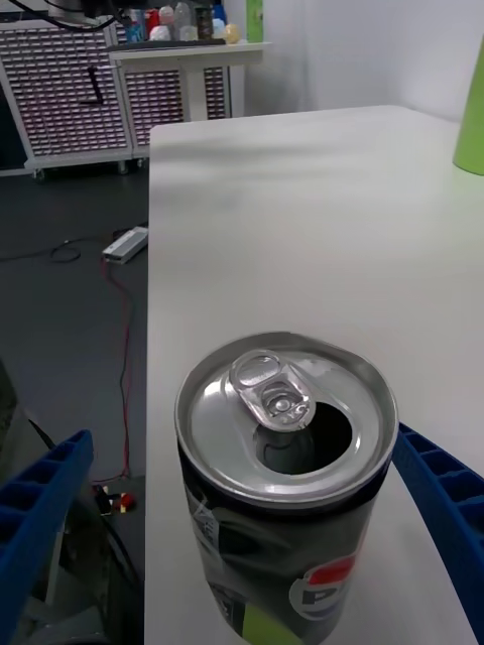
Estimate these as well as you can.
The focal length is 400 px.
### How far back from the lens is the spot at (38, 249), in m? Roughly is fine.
2.29 meters.

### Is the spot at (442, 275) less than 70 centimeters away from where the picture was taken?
Yes.

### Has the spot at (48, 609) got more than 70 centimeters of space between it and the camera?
No.

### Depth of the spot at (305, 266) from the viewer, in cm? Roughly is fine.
35 centimeters.

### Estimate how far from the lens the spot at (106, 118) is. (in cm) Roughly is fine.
319 centimeters.

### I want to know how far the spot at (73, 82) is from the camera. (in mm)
2980 millimeters.

